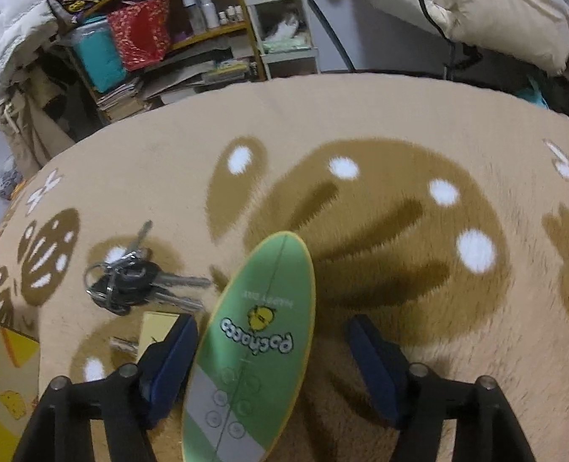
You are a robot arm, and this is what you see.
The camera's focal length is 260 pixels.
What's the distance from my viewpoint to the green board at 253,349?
0.111 m

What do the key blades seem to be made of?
Silvery metal

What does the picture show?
A black gripper is over a tan patterned cloth holding a green oval-ended item with a yellow chick on it and a bunch of keys, with a cluttered shelf behind.

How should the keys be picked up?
Pinch the dark key fob firmly from both sides and lift it so the keys hang freely.

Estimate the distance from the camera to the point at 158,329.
0.123 m

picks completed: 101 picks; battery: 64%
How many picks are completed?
101 picks have been completed.

